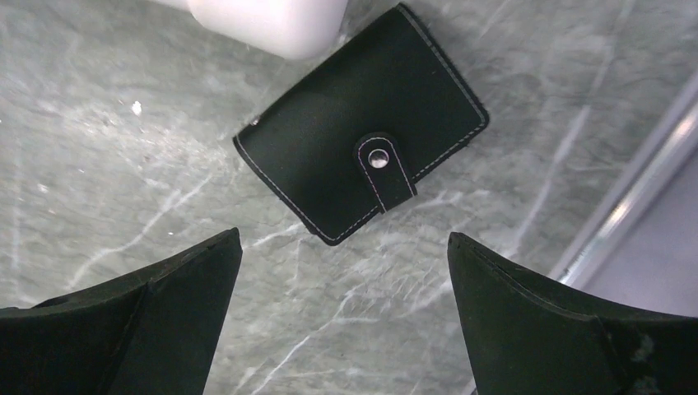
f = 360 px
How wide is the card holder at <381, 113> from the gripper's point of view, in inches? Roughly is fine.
Roughly 4 in

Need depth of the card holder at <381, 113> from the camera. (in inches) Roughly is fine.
Roughly 7 in

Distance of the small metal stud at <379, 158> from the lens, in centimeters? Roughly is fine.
Roughly 17 cm

